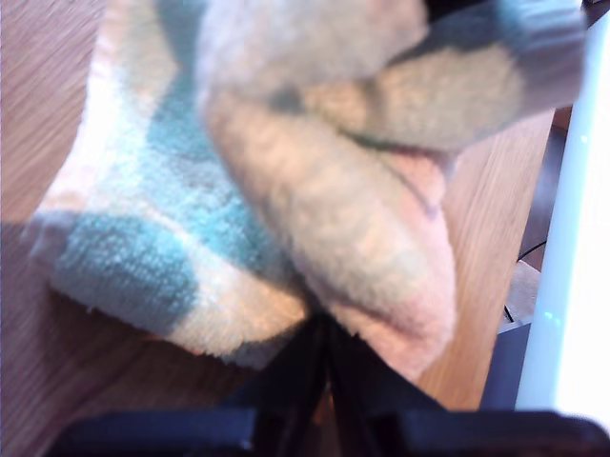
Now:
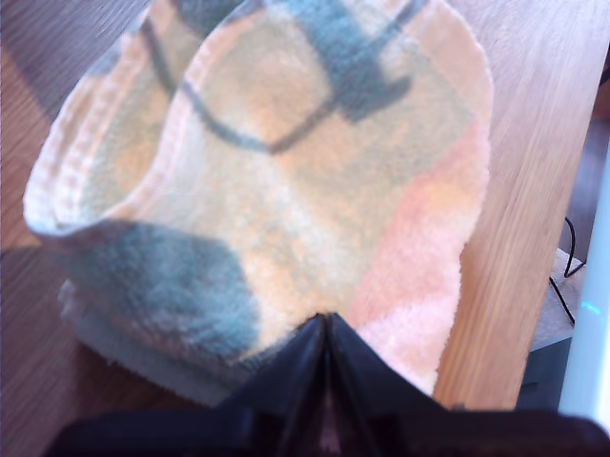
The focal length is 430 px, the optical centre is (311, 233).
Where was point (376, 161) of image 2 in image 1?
hidden
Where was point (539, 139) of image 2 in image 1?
[507, 129]
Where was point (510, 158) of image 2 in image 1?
[479, 146]
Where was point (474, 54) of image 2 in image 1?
hidden
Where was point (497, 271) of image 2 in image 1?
[465, 260]
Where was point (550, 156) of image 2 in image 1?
[516, 147]
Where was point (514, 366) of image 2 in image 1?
[480, 357]
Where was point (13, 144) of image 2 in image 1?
out of view
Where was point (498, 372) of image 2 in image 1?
[466, 363]
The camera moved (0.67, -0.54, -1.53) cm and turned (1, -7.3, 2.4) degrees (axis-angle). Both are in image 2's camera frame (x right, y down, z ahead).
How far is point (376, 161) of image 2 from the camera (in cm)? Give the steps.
Match in image 1: hidden, so can't triangulate
Estimated depth ≈ 13.6 cm
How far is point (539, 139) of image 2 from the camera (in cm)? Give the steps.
Match in image 1: (507, 129)
Lens distortion: small
With the camera's turn undone = (507, 129) rotated by (-1, 7.3, -2.4) degrees = (572, 120)
Shift in x = 572 − 539 = 33 px
Pixels from centre = 572 − 311 = 261 px
Depth = (focal length × move right − pixels from centre × move ahead) ÷ shift = (430 × 0.67 − 261 × (-1.53)) ÷ 33 = (288.1 − (-399.33)) ÷ 33 = 687.43 ÷ 33 = 20.8 cm
